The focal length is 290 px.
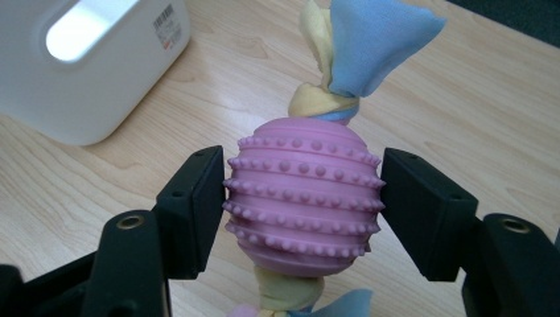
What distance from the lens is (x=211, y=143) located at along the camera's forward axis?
260 mm

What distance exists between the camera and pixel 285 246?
0.070 meters

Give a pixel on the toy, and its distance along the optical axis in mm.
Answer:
(303, 198), 70 mm

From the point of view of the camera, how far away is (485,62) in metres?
0.291

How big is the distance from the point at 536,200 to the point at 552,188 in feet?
0.064

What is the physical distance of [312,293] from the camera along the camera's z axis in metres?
0.084

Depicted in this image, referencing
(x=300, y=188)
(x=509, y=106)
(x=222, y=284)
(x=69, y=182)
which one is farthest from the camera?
(x=509, y=106)

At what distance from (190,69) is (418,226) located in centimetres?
26.8

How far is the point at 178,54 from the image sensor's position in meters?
0.279

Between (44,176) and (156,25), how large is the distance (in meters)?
0.164

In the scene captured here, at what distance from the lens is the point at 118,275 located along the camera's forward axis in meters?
0.051

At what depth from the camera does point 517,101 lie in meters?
0.275

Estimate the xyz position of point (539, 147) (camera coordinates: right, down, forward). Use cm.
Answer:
(23.5, -1.0, 25.7)

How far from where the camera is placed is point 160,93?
0.279m

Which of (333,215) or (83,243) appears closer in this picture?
(333,215)

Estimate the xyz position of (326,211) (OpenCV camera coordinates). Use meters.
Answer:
(0.012, 0.014, 0.072)

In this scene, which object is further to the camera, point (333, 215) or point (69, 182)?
point (69, 182)

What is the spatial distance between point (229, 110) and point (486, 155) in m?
0.237
